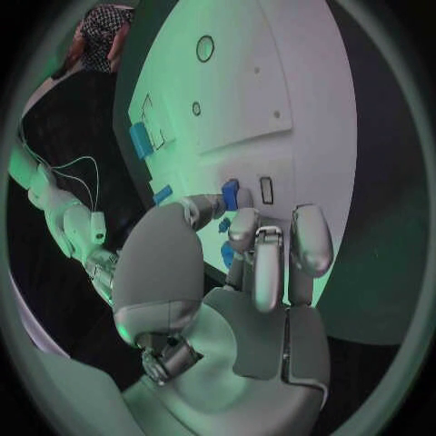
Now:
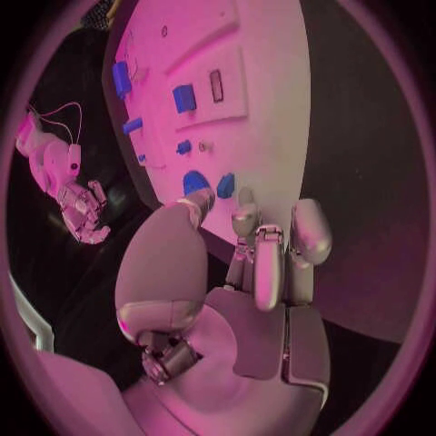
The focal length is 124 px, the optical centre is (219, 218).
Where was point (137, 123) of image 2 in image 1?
[166, 192]
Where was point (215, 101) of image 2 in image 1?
[264, 202]
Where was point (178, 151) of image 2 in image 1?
[221, 232]
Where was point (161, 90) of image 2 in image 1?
[195, 169]
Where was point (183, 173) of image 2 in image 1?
[219, 241]
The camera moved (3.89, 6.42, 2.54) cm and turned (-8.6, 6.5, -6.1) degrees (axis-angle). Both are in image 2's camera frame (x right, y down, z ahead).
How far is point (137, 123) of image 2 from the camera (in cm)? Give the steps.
Same point in image 1: (166, 192)
Lens distortion: too large to triangulate
Estimated depth ~ 18.0 cm
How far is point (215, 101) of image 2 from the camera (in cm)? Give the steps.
Same point in image 1: (264, 202)
Lens distortion: small
With the camera's turn undone = (264, 202) rotated by (8.6, -6.5, 6.1) degrees = (252, 188)
Disparity in y = 188 - 101 = 87 px
Pixels from centre = 188 - 218 = -30 px
Depth = (focal length * move down - pixels from centre * move ahead) / disparity = (124 * 6.42 - (-30) * 2.54) / 87 = (796.08 - (-76.2)) / 87 = 872.28 / 87 = 10.0 cm
